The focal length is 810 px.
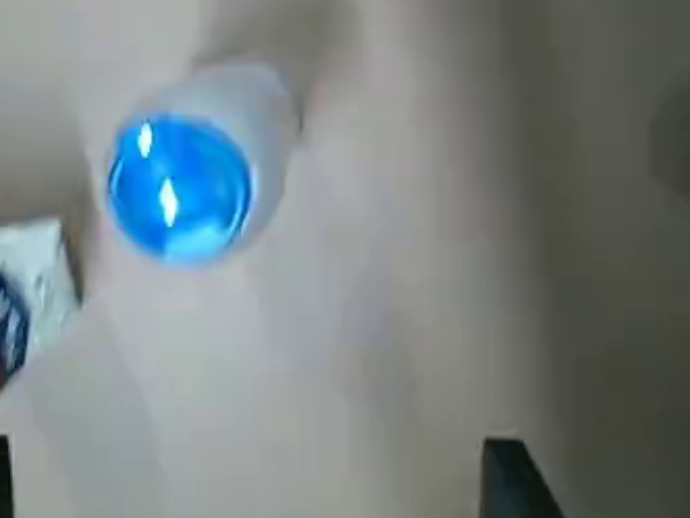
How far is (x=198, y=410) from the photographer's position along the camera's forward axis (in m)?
0.645

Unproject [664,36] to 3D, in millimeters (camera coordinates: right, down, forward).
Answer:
(224, -157, 569)

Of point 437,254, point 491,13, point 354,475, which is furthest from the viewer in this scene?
point 354,475

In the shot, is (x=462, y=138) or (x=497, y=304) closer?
(x=462, y=138)

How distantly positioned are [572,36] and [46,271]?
0.404 metres

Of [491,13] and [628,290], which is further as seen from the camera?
[628,290]

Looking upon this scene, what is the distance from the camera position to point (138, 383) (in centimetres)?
63.7

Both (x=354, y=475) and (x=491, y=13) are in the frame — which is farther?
(x=354, y=475)

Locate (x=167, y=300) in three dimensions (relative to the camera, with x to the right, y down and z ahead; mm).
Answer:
(-137, 31, 617)

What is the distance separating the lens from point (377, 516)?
26.63 inches

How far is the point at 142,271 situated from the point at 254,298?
0.088 meters

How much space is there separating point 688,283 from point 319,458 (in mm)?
314

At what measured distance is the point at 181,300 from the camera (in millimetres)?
618

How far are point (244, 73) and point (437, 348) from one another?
0.262m

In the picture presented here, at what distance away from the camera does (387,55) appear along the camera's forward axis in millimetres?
567

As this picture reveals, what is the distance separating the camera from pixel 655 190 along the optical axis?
60.2 cm

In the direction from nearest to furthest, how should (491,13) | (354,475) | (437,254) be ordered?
(491,13) < (437,254) < (354,475)

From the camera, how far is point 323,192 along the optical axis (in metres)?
0.595

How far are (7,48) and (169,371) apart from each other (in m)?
0.272

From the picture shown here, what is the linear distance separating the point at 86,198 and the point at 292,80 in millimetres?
178

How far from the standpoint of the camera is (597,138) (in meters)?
0.590

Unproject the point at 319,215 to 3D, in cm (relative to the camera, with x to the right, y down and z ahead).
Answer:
(-2.0, -3.3, 60.1)

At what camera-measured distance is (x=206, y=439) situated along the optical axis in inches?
25.70
